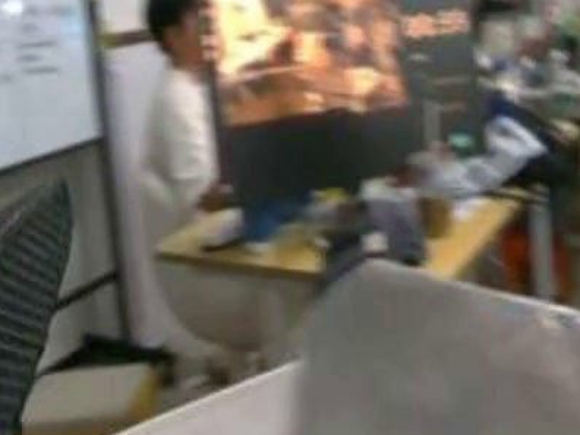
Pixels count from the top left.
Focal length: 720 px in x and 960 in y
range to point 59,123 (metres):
2.76
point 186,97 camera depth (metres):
2.20
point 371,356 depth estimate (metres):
0.39
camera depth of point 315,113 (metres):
1.45
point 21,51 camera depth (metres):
2.58
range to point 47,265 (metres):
0.11
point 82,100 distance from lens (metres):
2.84
